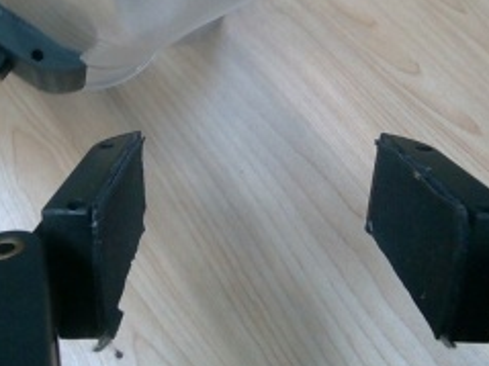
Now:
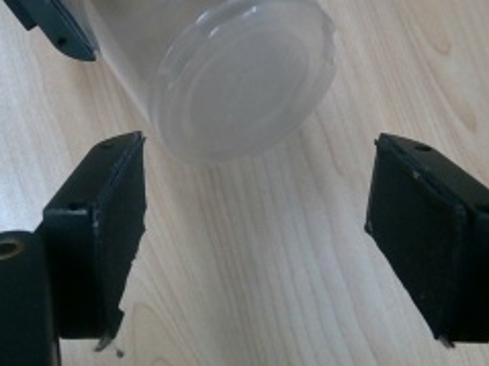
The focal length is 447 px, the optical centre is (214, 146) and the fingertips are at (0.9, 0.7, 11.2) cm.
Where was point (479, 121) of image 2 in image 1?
[480, 123]
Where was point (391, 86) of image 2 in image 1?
[377, 117]
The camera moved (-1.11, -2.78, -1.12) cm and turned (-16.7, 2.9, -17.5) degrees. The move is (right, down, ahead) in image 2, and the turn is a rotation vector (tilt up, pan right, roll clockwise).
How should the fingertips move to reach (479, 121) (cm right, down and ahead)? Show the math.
Match in image 1: (480, 123)
Lens distortion: small
With the camera's turn undone = (480, 123) rotated by (16.7, -2.9, 17.5) degrees = (473, 72)
Parallax in y = 72 − 121 = -49 px
Pixels from centre = 72 − 146 = -74 px
Depth = (focal length × move down − pixels from centre × move ahead) ÷ parallax = (447 × (-2.78) − (-74) × (-1.12)) ÷ (-49) = (-1242.66 − 82.88) ÷ (-49) = -1325.54 ÷ (-49) = 27.1 cm
Right of the camera ≈ 16.2 cm
Down from the camera ≈ -1.5 cm
Offset = (right, down, depth) − fingertips = (16.2, -1.5, 27.1) − (0.9, 0.7, 11.2) = (15.3, -2.2, 15.9) cm
Would the fingertips close on that exact spot? no
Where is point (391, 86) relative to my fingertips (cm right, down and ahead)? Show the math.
Match in image 1: (377, 117)
Lens distortion: small
With the camera's turn undone = (377, 117) rotated by (16.7, -2.9, 17.5) degrees = (380, 34)
Parallax in y = 34 − 86 = -52 px
Pixels from centre = 34 − 146 = -112 px
Depth = (focal length × move down − pixels from centre × move ahead) ÷ parallax = (447 × (-2.78) − (-112) × (-1.12)) ÷ (-52) = (-1242.66 − 125.44) ÷ (-52) = -1368.1 ÷ (-52) = 26.3 cm
Right of the camera = (x − centre x) × depth ÷ focal length = (391 − 214) × 26.3 ÷ 447 = 10.4 cm
Down from the camera = (y − centre y) × depth ÷ focal length = (86 − 146) × 26.3 ÷ 447 = -3.5 cm
Offset = (right, down, depth) − fingertips = (10.4, -3.5, 26.3) − (0.9, 0.7, 11.2) = (9.5, -4.2, 15.1) cm
Would the fingertips close on that exact spot? no
